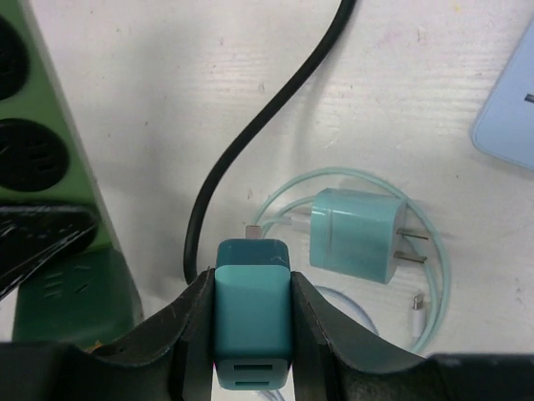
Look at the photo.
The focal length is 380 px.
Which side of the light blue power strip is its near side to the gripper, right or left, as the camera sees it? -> left
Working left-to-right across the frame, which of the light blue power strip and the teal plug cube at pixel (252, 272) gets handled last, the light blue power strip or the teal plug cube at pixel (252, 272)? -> the light blue power strip
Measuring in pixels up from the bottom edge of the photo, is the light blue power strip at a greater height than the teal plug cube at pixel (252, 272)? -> yes
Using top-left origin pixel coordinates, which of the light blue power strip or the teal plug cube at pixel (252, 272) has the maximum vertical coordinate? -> the teal plug cube
